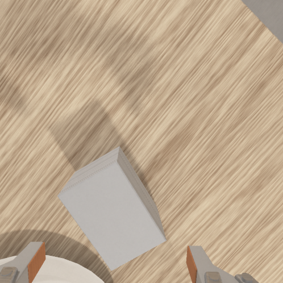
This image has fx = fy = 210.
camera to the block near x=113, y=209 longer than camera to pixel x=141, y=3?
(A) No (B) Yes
A
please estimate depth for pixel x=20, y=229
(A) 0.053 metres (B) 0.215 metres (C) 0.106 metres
B
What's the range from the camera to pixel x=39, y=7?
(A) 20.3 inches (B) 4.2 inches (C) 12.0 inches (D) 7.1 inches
D
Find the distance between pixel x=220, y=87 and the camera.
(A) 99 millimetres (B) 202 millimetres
B
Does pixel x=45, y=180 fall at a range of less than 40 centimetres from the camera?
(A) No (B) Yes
B
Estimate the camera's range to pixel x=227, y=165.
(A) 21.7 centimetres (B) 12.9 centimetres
A
